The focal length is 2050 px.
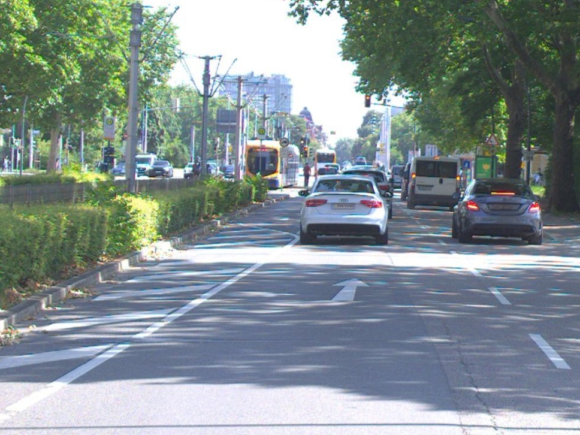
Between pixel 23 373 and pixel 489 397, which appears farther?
pixel 23 373

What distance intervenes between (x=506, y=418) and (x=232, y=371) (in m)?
3.44

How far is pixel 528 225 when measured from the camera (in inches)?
1704

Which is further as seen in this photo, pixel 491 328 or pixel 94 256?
pixel 94 256

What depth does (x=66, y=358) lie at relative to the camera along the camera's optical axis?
17612mm

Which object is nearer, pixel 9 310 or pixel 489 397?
pixel 489 397

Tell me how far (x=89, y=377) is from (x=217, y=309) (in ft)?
25.2

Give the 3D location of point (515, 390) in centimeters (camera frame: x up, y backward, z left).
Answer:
(-129, -1528, -168)

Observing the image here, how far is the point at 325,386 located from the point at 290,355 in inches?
98.3

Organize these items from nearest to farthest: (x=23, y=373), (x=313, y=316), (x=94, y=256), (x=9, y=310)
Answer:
(x=23, y=373)
(x=9, y=310)
(x=313, y=316)
(x=94, y=256)

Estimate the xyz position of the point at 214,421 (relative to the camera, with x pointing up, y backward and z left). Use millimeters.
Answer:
(-1282, -13035, 479)

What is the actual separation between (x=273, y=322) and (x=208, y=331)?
54.6 inches

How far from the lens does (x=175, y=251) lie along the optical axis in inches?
1471

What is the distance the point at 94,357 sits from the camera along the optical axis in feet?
57.8

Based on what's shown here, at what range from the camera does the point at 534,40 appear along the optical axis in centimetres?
7538

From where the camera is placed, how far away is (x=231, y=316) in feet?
74.2

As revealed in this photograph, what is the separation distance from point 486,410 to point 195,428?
2.28 metres

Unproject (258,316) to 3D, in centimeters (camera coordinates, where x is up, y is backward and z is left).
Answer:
(-108, -2270, 34)

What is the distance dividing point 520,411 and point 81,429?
3.12 metres

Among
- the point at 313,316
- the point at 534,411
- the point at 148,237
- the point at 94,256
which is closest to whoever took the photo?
the point at 534,411

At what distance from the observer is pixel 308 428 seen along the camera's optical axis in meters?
12.7

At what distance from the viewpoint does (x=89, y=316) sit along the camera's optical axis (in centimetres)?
2260

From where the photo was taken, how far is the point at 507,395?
592 inches
